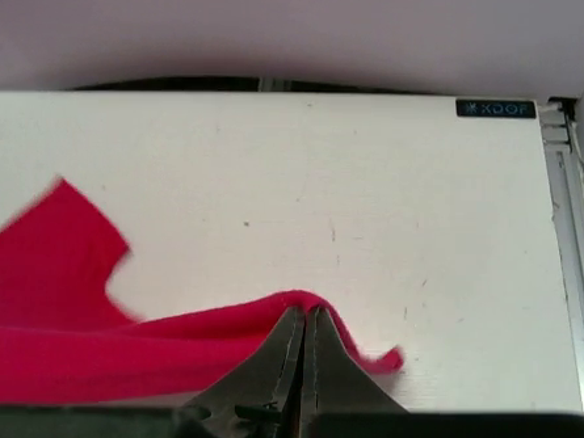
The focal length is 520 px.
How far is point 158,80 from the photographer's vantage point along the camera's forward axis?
82.8cm

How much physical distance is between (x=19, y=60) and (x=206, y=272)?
0.455 m

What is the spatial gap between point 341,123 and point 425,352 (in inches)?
13.40

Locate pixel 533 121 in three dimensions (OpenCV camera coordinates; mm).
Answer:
(337, -136, 704)

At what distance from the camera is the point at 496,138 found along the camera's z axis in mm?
696

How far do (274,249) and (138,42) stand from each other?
36.6 cm

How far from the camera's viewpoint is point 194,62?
784mm

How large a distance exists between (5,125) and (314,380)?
838mm

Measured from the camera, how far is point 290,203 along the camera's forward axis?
0.675m

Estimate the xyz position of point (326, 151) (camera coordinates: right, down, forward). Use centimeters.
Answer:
(4.8, -9.1, 71.1)

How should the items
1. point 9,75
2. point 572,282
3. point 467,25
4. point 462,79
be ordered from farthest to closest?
point 9,75
point 462,79
point 467,25
point 572,282

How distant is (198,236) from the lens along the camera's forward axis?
26.15 inches

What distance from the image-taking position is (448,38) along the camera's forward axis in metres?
0.668

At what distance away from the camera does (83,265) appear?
658 millimetres

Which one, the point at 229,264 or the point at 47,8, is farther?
the point at 47,8

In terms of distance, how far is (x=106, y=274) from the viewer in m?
0.652

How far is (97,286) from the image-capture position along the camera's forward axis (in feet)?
2.113

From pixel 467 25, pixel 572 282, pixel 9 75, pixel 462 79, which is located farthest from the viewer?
pixel 9 75

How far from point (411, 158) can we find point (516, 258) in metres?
0.192

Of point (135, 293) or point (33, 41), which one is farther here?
point (33, 41)

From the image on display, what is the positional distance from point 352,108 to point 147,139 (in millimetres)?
293

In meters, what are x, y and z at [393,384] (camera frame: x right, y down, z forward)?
(0.111, 0.183, 0.546)

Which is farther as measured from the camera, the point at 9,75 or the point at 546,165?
the point at 9,75
